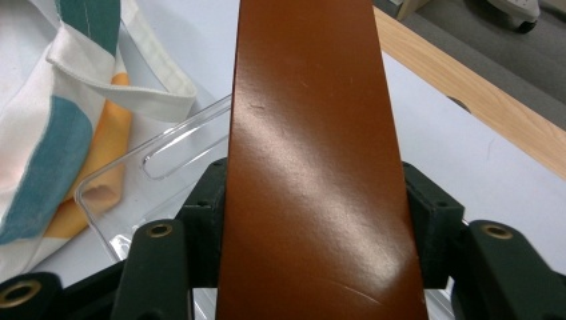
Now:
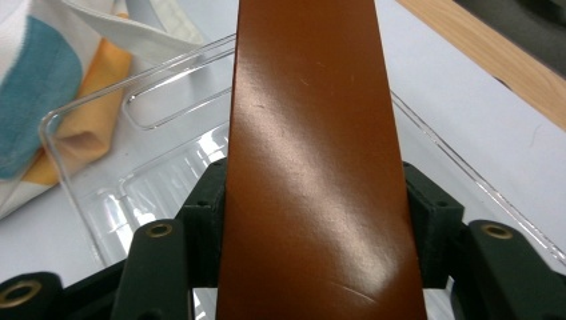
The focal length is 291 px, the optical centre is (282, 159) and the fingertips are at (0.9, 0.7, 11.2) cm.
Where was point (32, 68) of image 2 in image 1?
[55, 139]
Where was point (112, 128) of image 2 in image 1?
[122, 179]
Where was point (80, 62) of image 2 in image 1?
[91, 124]
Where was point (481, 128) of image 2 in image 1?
[444, 147]
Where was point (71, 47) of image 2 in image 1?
[84, 113]
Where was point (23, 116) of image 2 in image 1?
[47, 181]
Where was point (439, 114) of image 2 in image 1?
[408, 137]
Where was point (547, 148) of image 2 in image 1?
[501, 160]
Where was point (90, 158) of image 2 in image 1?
[104, 207]
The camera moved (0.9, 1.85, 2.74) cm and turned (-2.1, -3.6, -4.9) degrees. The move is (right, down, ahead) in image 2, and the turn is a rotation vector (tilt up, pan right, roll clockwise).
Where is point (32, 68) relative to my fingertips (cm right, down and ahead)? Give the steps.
Match in image 1: (55, 139)
Lens distortion: small
Without the rotation = (55, 139) rotated by (2.1, 3.6, 4.9) degrees = (85, 112)
Parallax in x = 85 - 32 = 53 px
Pixels from centre = 85 - 282 = -197 px
Depth = (focal length × move right - pixels from centre × move ahead) / parallax = (291 × 0.9 - (-197) × 2.74) / 53 = (261.9 - (-539.78)) / 53 = 801.68 / 53 = 15.1 cm
Right of the camera = (x - centre x) × depth / focal length = (32 - 282) × 15.1 / 291 = -13.0 cm
Down from the camera = (y - centre y) × depth / focal length = (68 - 159) × 15.1 / 291 = -4.7 cm
Offset = (right, down, depth) - fingertips = (-13.0, -4.7, 15.1) - (0.9, 0.7, 11.2) = (-13.9, -5.4, 3.9) cm
If I closed now, would that point be between the fingertips? no
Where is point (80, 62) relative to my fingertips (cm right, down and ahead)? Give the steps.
Match in image 1: (91, 124)
Lens distortion: small
Without the rotation = (91, 124) rotated by (2.1, 3.6, 4.9) degrees = (119, 100)
Parallax in x = 119 - 80 = 39 px
Pixels from centre = 119 - 282 = -163 px
Depth = (focal length × move right - pixels from centre × move ahead) / parallax = (291 × 0.9 - (-163) × 2.74) / 39 = (261.9 - (-446.62)) / 39 = 708.52 / 39 = 18.2 cm
Right of the camera ≈ -12.8 cm
Down from the camera ≈ -6.2 cm
Offset = (right, down, depth) - fingertips = (-12.8, -6.2, 18.2) - (0.9, 0.7, 11.2) = (-13.7, -6.9, 7.0) cm
If I closed now, would that point be between the fingertips? no
